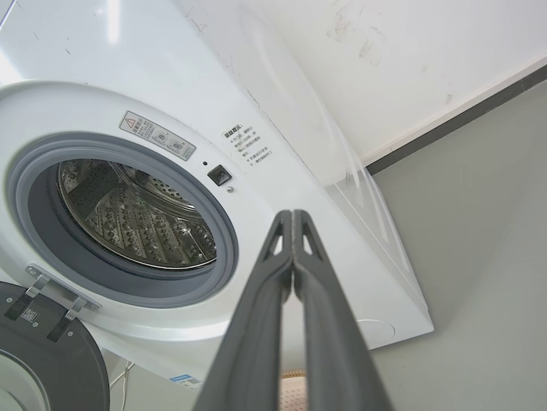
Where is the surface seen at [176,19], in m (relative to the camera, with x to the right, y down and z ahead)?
(-0.082, -0.156, 0.235)

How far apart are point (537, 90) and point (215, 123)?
0.942 meters

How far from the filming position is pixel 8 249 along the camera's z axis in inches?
18.66

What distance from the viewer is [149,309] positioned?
21.37 inches

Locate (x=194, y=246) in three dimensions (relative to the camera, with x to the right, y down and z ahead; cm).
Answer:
(-22.4, 11.4, 80.5)

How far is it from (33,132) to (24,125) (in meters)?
0.011

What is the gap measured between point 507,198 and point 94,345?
0.893 meters

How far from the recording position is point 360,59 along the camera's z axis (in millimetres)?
758

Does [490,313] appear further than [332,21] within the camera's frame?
No

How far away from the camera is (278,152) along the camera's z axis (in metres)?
0.298

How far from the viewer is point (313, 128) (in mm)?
448

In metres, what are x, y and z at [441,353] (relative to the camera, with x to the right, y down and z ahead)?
(0.297, 0.262, 0.474)

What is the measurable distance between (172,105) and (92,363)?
1.652ft

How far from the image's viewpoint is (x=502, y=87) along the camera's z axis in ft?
2.415

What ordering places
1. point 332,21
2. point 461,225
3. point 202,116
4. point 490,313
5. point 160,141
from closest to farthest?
point 202,116
point 160,141
point 490,313
point 461,225
point 332,21

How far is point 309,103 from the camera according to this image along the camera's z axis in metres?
0.558

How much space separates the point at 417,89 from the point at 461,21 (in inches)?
7.39

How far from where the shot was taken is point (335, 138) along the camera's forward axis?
63.1 centimetres

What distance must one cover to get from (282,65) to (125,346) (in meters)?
0.642

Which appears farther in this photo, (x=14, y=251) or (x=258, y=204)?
(x=14, y=251)

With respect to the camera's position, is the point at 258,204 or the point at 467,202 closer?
the point at 258,204

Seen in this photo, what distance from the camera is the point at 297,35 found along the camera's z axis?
2.439ft

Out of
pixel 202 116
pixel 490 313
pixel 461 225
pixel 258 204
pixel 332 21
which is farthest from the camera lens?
pixel 332 21
